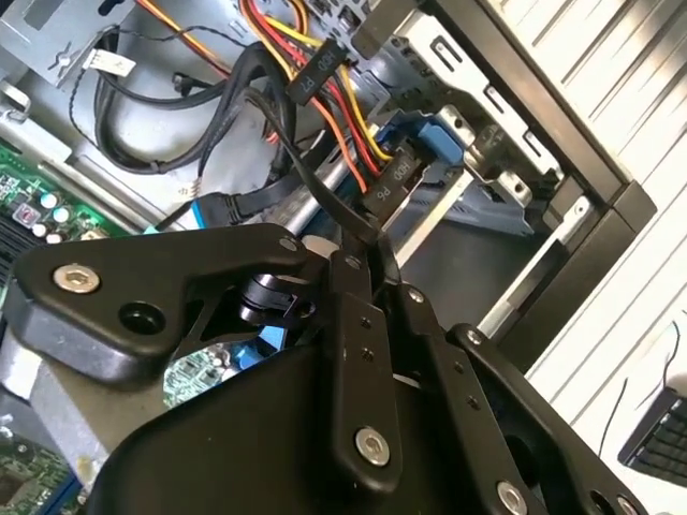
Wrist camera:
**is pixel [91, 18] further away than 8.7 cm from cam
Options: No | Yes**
Yes

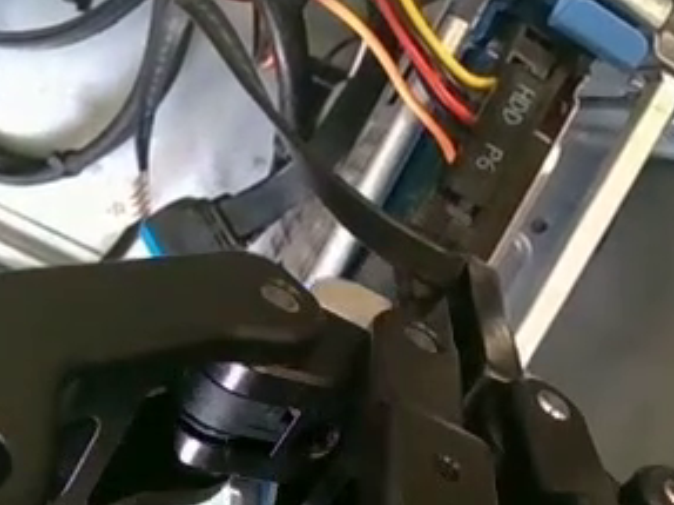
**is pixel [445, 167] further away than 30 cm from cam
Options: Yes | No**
No

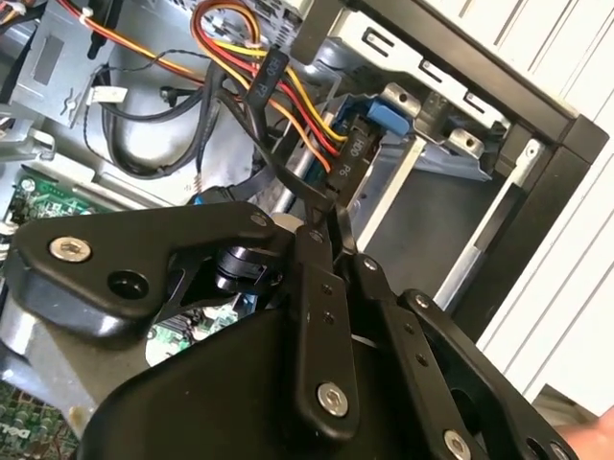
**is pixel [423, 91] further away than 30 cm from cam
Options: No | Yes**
No

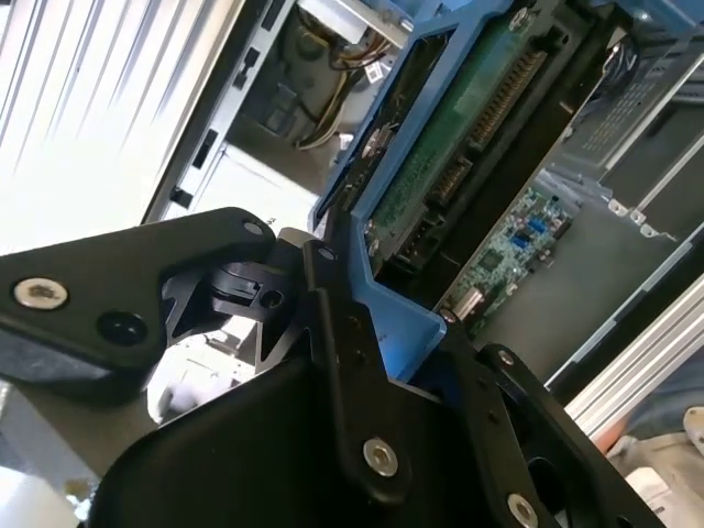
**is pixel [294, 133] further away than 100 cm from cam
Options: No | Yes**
No

